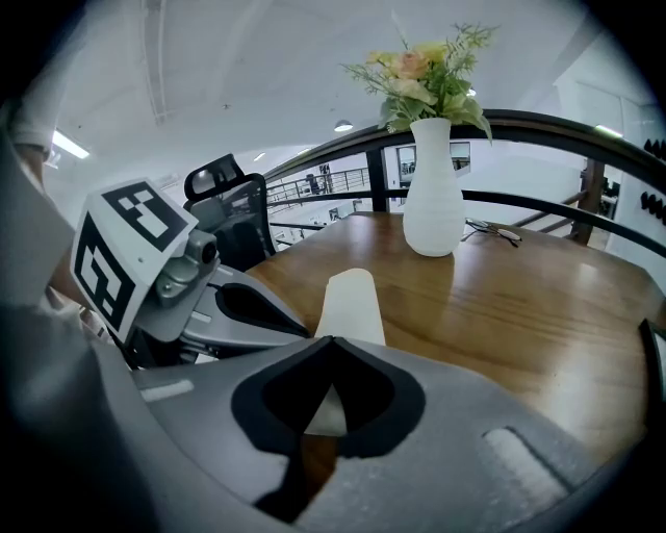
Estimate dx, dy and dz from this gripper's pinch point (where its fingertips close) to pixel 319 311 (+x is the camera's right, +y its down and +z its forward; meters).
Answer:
(-0.009, 0.008, 0.083)

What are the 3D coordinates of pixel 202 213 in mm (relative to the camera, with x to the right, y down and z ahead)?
(-720, -269, 699)

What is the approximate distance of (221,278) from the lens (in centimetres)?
12.5

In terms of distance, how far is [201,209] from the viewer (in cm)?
69.2

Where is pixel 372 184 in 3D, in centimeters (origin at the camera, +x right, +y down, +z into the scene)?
(14.6, -29.5, 55.0)

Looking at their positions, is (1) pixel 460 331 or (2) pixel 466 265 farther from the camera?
(2) pixel 466 265

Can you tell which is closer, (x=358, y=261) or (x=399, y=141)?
(x=358, y=261)

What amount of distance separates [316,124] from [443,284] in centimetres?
528.1

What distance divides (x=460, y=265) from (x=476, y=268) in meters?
0.02

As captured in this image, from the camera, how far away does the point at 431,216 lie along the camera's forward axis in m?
0.20

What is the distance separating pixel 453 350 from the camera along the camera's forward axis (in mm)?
109

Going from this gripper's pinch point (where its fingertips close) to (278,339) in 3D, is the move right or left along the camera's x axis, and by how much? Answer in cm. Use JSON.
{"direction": "left", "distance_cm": 3.6}

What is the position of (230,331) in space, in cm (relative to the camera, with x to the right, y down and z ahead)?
(-7.1, 4.8, 9.3)

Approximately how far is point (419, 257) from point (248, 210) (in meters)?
0.81

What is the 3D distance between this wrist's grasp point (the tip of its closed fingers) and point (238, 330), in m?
0.06

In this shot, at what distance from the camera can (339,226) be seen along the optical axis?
0.46 m

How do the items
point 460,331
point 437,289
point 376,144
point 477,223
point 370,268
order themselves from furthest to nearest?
point 376,144
point 477,223
point 370,268
point 437,289
point 460,331

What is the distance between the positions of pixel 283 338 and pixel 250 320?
3.1cm

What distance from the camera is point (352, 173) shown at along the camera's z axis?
17.979 ft

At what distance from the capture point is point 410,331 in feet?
0.45

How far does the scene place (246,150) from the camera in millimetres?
3495

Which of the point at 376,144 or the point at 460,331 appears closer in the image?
the point at 460,331

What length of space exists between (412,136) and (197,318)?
0.59 m

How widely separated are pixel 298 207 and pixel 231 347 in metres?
5.24

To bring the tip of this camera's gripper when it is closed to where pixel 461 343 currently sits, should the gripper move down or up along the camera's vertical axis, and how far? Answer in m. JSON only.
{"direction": "down", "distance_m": 0.020}

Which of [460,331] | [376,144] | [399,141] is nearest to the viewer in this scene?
[460,331]

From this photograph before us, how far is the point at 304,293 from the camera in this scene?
227 millimetres
